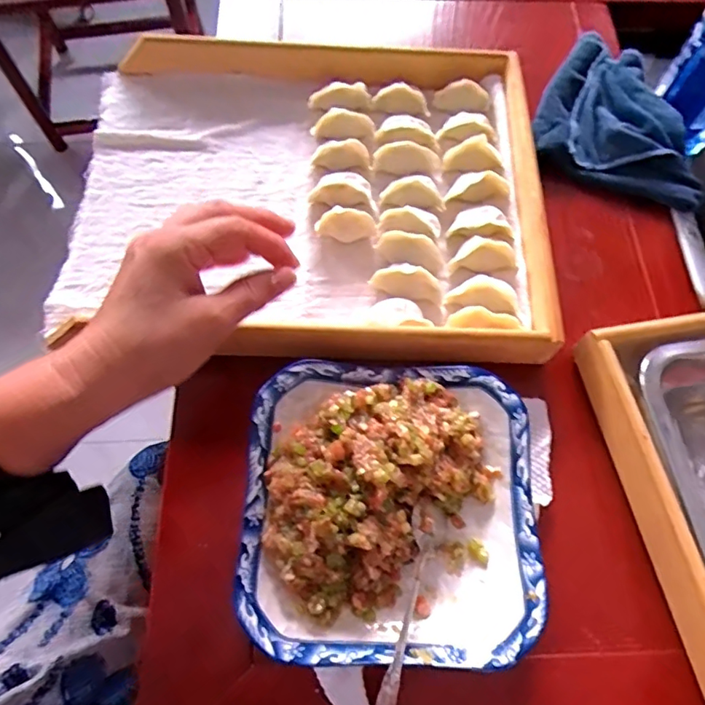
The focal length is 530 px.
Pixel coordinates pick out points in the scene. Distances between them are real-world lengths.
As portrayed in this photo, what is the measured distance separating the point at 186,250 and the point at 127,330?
2.02 inches

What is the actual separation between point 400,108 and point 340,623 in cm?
43.1

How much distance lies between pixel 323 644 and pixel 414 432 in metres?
0.13

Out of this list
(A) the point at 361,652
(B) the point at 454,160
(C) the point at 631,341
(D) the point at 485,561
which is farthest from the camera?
(B) the point at 454,160

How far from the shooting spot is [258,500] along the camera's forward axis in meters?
0.34

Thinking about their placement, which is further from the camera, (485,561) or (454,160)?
(454,160)

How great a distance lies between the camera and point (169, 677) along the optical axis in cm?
32.7

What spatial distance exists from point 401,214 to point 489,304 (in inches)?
4.20

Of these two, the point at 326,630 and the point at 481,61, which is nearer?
the point at 326,630

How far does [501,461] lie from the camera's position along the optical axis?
365 mm

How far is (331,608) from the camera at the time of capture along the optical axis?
319mm

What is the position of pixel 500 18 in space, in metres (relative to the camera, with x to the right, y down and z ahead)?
(0.164, -0.370, 0.590)

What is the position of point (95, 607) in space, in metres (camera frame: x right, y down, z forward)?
(-0.210, 0.207, 0.434)

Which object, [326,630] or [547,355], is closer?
[326,630]

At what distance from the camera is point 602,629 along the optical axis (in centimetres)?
34.1

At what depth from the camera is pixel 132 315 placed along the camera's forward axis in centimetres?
26.5

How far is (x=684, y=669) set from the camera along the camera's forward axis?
331mm

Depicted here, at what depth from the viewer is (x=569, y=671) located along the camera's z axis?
12.94 inches

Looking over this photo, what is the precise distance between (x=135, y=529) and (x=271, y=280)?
28.9 cm

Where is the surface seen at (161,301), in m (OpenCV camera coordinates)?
(-0.096, -0.026, 0.268)

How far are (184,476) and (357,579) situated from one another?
0.503ft

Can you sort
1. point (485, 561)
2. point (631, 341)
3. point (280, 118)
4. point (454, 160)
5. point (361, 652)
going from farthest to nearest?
point (280, 118)
point (454, 160)
point (631, 341)
point (485, 561)
point (361, 652)

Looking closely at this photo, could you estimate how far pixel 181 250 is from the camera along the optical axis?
275 millimetres
